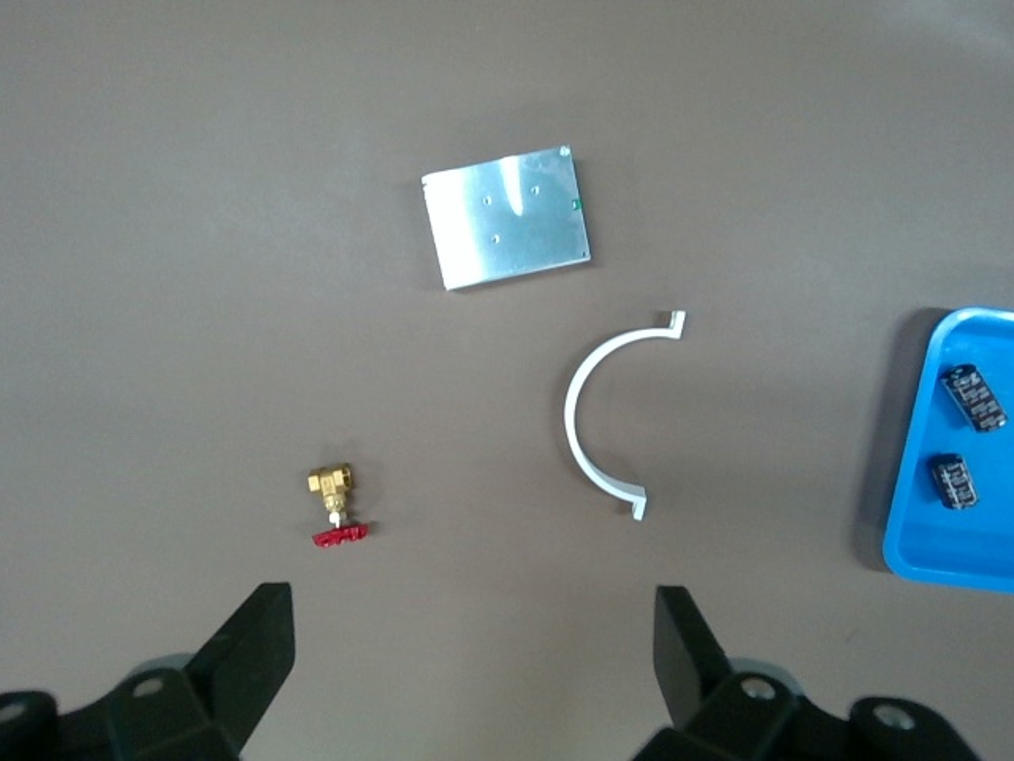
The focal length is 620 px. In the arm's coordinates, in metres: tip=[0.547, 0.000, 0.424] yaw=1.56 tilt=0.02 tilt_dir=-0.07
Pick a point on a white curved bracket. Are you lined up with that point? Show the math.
White curved bracket: pixel (621, 490)
Going straight down, the gripper lands at: (502, 402)
Gap right in the picture ~ 0.112 m
Gap up in the picture ~ -0.083 m
Picture right, in the arm's axes = (cos(yaw), sin(yaw)) = (cos(1.56), sin(1.56)) = (0.011, 1.000)
Picture up, in the arm's axes = (-sin(yaw), cos(yaw)) = (-1.000, 0.011)
Move = gap right * picture right + gap up * picture up = 0.112 * (0.011, 1.000) + (-0.083) * (-1.000, 0.011) = (0.084, 0.111) m
Target = tip + move = (0.547, 0.000) + (0.084, 0.111) = (0.631, 0.111) m
Distance to move = sqrt(0.084**2 + 0.111**2) = 0.139 m
Lined up (within 0.02 m)? 0.139 >= 0.02, so no
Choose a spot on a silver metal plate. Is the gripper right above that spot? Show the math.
Silver metal plate: pixel (504, 217)
Going straight down, the gripper lands at: (502, 402)
Gap right in the picture ~ 0.006 m
Gap up in the picture ~ 0.167 m
Picture right, in the arm's axes = (cos(yaw), sin(yaw)) = (cos(1.56), sin(1.56)) = (0.011, 1.000)
Picture up, in the arm's axes = (-sin(yaw), cos(yaw)) = (-1.000, 0.011)
Move = gap right * picture right + gap up * picture up = 0.006 * (0.011, 1.000) + 0.167 * (-1.000, 0.011) = (-0.167, 0.008) m
Target = tip + move = (0.547, 0.000) + (-0.167, 0.008) = (0.380, 0.008) m
Distance to move = sqrt((-0.167)**2 + 0.008**2) = 0.167 m
Lined up (within 0.02 m)? 0.167 >= 0.02, so no
